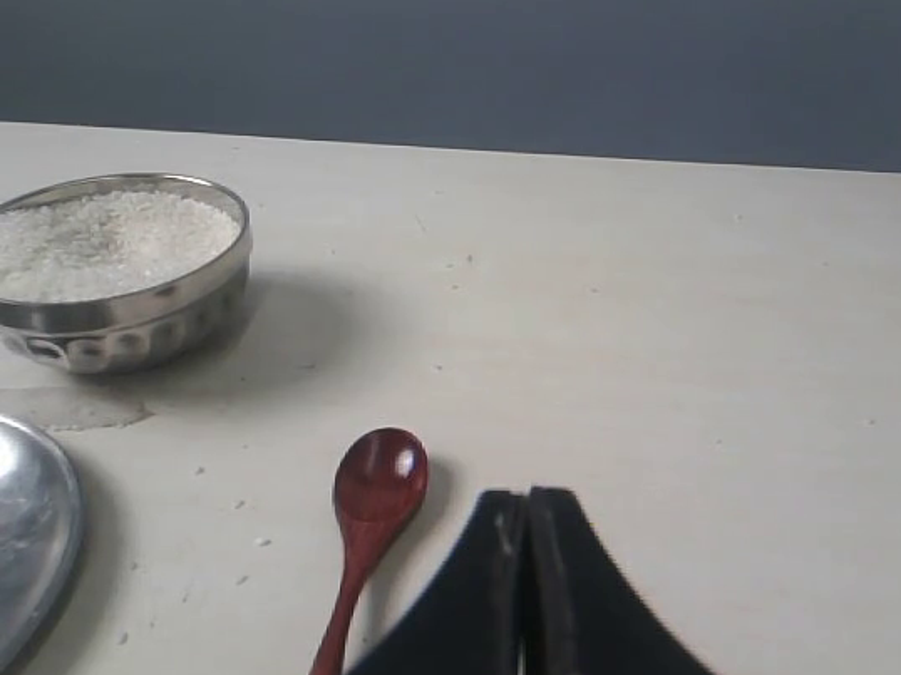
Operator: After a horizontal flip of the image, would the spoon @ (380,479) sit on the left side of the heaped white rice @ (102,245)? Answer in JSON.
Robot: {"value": "yes"}
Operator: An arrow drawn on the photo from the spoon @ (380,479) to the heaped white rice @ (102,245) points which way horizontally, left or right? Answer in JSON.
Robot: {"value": "left"}
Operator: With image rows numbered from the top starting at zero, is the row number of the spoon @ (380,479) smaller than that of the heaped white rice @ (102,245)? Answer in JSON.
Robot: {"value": "no"}
